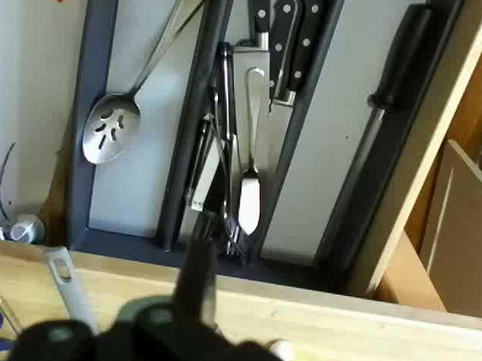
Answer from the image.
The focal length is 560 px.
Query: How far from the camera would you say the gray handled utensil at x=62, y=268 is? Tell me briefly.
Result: Somewhere near 18.7 in.
